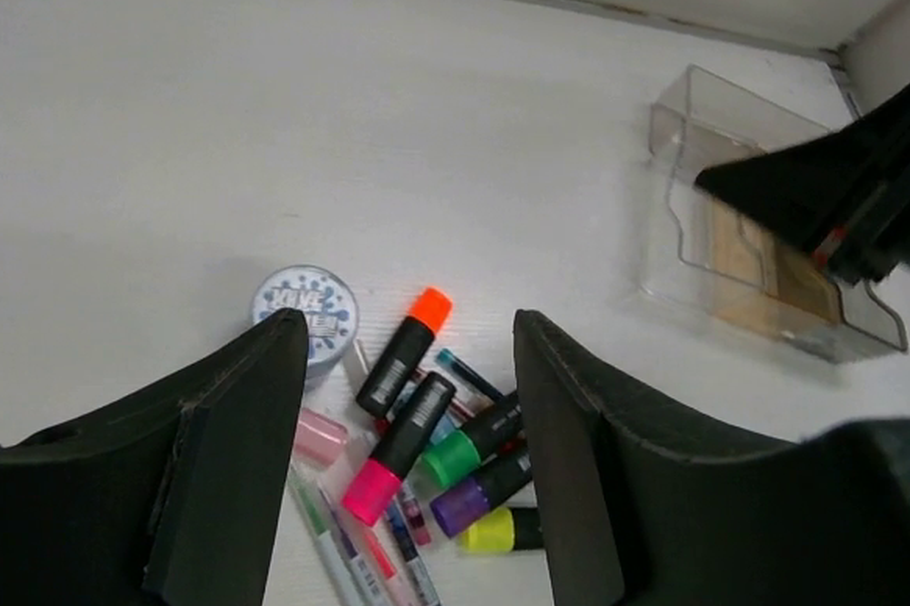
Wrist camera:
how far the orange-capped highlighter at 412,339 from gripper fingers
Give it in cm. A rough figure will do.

28

